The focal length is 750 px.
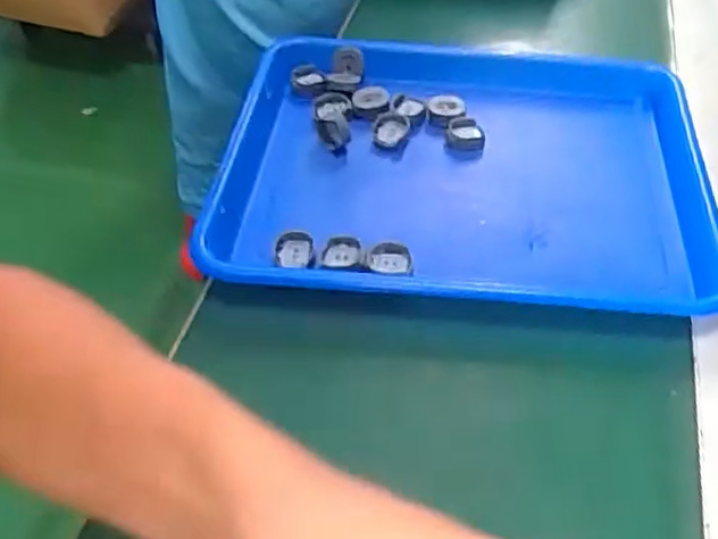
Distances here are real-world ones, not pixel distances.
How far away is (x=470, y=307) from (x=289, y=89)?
0.247m

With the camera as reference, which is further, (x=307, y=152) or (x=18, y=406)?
(x=307, y=152)

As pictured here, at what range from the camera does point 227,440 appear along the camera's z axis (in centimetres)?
26.2

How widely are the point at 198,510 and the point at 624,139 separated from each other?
44.1 cm

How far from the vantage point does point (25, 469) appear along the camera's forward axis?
0.337m

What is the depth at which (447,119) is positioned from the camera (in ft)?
1.806

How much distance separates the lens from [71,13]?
5.666 feet

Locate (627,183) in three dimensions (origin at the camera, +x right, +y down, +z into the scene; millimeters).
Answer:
(198, -62, 532)

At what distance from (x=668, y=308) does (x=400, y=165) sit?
21.0cm

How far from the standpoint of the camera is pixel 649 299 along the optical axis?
1.436 feet

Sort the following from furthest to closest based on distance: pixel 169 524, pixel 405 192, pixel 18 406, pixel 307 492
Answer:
1. pixel 405 192
2. pixel 18 406
3. pixel 169 524
4. pixel 307 492

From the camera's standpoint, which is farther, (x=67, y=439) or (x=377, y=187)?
(x=377, y=187)

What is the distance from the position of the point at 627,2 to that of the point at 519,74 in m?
0.211

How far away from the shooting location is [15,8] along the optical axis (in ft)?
5.842

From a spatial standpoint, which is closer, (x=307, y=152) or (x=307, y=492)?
(x=307, y=492)

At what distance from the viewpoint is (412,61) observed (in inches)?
23.40

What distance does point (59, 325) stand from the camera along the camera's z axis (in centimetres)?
33.9

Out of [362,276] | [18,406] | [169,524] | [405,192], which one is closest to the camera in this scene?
[169,524]

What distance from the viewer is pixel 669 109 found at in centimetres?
57.6

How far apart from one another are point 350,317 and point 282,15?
0.520m

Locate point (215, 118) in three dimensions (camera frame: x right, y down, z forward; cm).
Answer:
(-21.2, -22.6, 114.0)

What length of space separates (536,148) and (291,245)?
0.205 metres

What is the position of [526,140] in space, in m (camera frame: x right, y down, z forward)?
(0.129, -0.099, 0.564)
